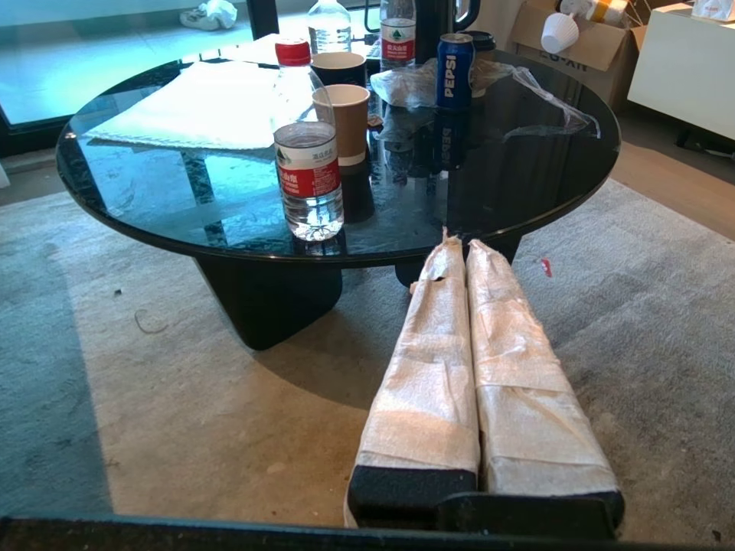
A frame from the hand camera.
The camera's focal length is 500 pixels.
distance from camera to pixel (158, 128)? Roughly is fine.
82 cm
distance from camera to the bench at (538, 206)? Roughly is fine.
61 cm
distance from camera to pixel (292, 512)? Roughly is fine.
76 cm
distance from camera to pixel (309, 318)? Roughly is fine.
106 cm
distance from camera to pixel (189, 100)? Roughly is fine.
91 cm
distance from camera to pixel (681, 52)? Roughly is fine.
151 cm
